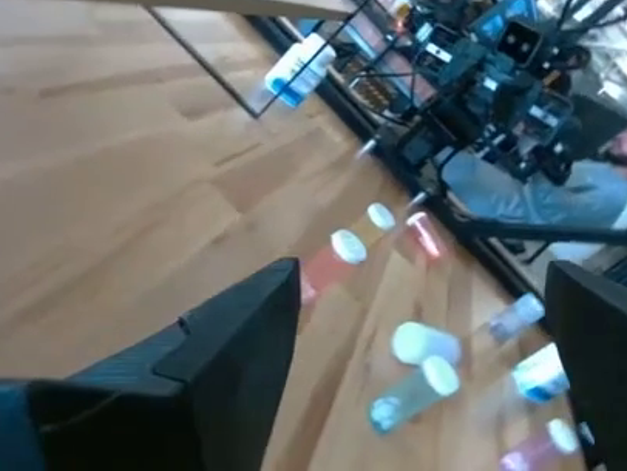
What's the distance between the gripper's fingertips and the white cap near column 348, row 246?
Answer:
241 mm.
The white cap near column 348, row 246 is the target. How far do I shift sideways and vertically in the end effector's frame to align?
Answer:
Left 38 mm; down 95 mm.
